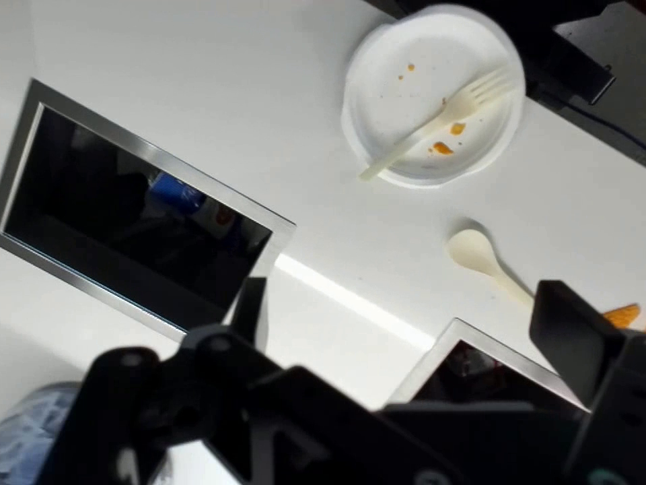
Comparing the spot at pixel x=61, y=302 with the spot at pixel x=325, y=131, the nearer to the camera is the spot at pixel x=325, y=131.
Between the spot at pixel x=282, y=432 and the spot at pixel x=64, y=134, the greater distance from the camera belongs to the spot at pixel x=64, y=134.
The estimated depth of the spot at pixel x=583, y=273 from the camera is 18.3 in.
By my estimate, the spot at pixel x=62, y=145 is 19.8 in from the camera.
From the spot at pixel x=583, y=273 to the spot at pixel x=64, y=134 it is 20.6 in.
From the viewpoint of this photo, the spot at pixel x=401, y=345 is 20.1 in away.
Taking depth into account, the spot at pixel x=62, y=145 and the spot at pixel x=401, y=345 are 16.0 in apart.
